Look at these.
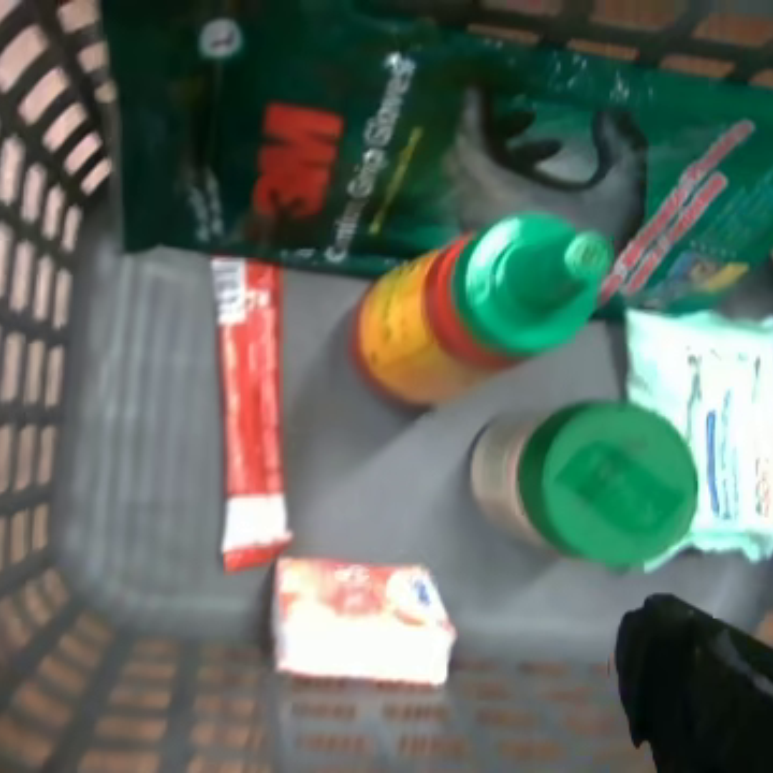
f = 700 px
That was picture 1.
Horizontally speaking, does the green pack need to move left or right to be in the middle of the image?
right
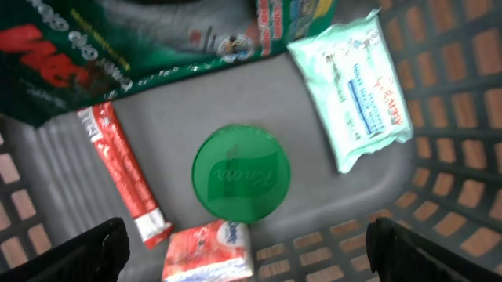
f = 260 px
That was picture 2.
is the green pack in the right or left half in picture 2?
right
